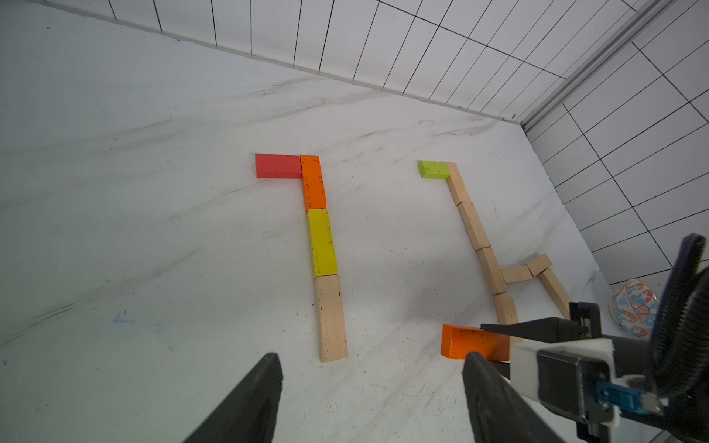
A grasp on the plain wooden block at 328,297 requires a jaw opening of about 3.1 centimetres.
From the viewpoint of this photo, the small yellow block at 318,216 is 33.8 centimetres away.
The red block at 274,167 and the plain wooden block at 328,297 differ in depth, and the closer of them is the plain wooden block.
